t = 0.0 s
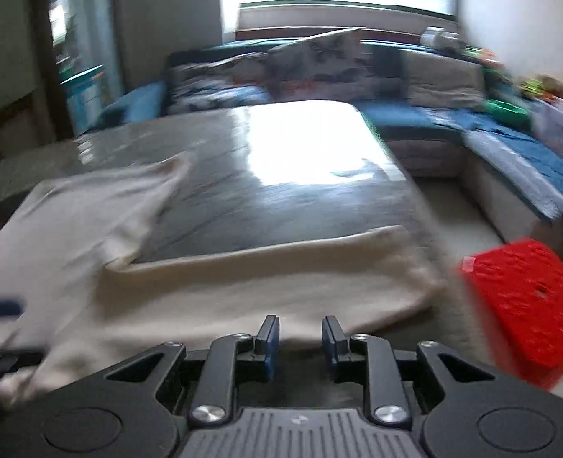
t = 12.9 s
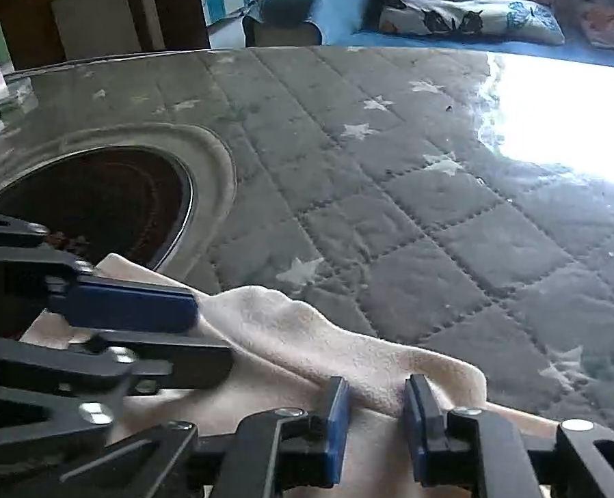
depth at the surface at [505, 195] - 27.1 centimeters
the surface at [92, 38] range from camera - 244.3 centimeters
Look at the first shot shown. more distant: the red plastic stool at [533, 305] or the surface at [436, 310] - the red plastic stool at [533, 305]
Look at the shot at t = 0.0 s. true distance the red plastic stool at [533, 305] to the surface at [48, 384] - 64.2 centimeters
